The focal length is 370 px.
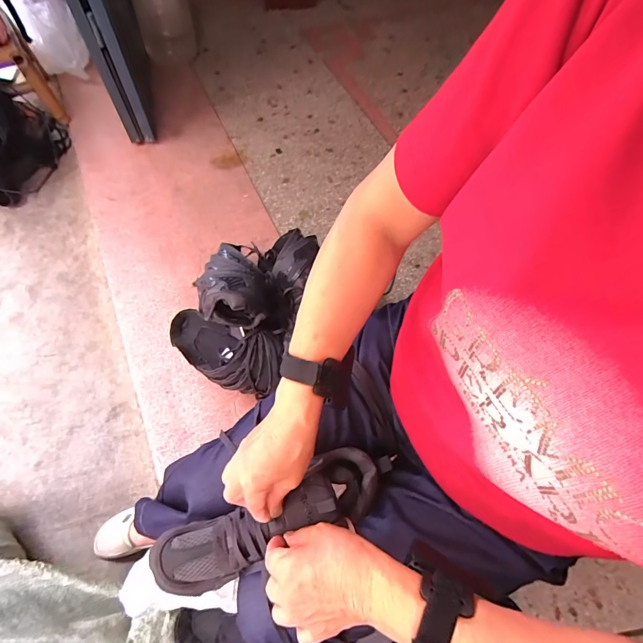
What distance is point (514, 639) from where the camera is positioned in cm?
23.5

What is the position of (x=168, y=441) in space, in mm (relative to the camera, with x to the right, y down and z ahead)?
(-353, 276, 848)

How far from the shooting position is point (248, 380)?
80.2 centimetres

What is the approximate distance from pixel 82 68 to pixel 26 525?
1570 millimetres

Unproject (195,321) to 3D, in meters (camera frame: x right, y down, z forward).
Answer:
(-0.316, -0.001, 0.919)

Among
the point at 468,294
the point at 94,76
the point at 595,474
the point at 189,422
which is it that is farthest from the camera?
the point at 94,76

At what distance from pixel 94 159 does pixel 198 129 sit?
0.37 metres

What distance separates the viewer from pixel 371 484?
42.0 centimetres

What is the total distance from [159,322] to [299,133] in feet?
2.99

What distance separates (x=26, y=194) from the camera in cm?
117.3

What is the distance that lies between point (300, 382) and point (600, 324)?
0.735ft

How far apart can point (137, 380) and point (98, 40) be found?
3.008 ft

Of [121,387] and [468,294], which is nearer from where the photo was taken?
[468,294]

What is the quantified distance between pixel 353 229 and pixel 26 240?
1.23 meters

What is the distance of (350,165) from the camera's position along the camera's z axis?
4.395 feet

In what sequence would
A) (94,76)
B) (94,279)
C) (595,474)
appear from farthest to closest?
(94,76) > (94,279) > (595,474)

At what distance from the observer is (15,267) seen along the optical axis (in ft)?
3.55

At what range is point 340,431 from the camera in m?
0.45

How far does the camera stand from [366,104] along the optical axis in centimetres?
158.0

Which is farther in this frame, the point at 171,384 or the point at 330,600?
the point at 171,384

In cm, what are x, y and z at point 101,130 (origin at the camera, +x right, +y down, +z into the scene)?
(-78.8, -68.6, 131.8)

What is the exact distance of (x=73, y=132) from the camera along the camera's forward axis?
4.352 ft
